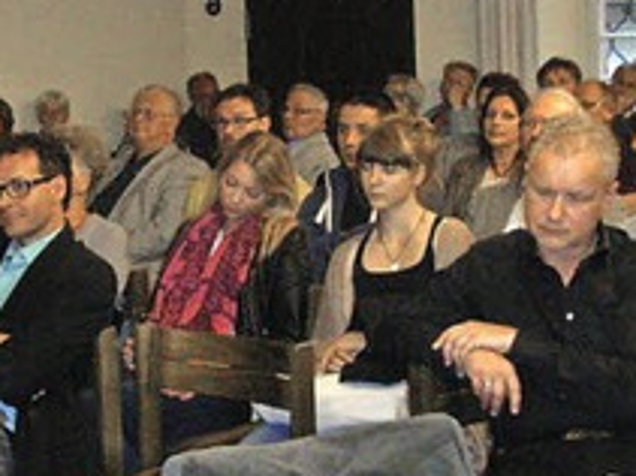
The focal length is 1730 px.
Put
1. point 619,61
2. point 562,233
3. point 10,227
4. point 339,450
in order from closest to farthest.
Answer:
point 339,450 < point 562,233 < point 10,227 < point 619,61

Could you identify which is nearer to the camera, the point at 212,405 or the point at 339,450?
the point at 339,450

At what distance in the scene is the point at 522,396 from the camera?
3.75 m

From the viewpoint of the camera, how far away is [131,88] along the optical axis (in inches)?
481

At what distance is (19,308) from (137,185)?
2.47 metres

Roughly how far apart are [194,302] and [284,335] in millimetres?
311

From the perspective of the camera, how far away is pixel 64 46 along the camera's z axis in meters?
11.7

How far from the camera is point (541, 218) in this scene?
3829mm

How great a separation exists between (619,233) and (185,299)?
161cm

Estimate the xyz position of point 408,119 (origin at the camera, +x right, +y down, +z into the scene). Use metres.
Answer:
(0.25, -0.33, 4.90)

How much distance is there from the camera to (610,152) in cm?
386

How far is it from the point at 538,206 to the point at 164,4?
9034 millimetres

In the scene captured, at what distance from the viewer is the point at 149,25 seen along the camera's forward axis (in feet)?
40.7

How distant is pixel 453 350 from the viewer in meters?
3.66

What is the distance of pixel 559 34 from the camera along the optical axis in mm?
11882

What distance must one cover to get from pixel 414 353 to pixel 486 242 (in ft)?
1.09

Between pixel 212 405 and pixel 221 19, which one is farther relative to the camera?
pixel 221 19

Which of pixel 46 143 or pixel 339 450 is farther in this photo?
pixel 46 143

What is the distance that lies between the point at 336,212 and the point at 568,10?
6.09 m

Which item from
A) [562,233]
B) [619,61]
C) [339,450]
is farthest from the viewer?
[619,61]

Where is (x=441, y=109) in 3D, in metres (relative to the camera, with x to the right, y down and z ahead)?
(0.78, -0.81, 11.08)

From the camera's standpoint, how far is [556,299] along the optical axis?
152 inches

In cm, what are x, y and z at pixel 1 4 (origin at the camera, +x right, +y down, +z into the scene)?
(-206, -152, 1117)
